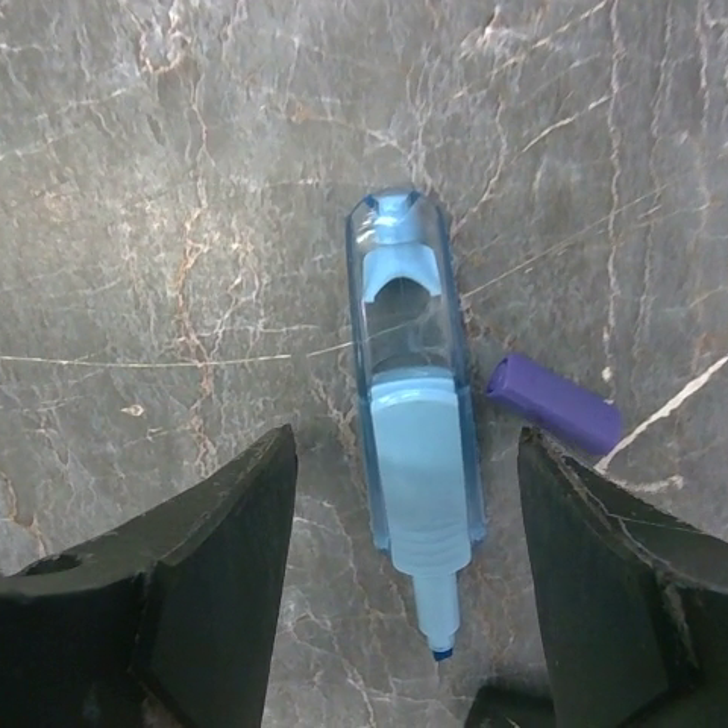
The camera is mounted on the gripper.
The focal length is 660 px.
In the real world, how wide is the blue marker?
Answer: Best guess: 2.4 centimetres.
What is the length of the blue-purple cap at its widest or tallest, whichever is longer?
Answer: Around 3.3 centimetres, longest side.
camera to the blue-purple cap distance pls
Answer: Close to 14.8 centimetres.
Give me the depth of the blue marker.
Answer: Roughly 13.7 centimetres from the viewpoint.
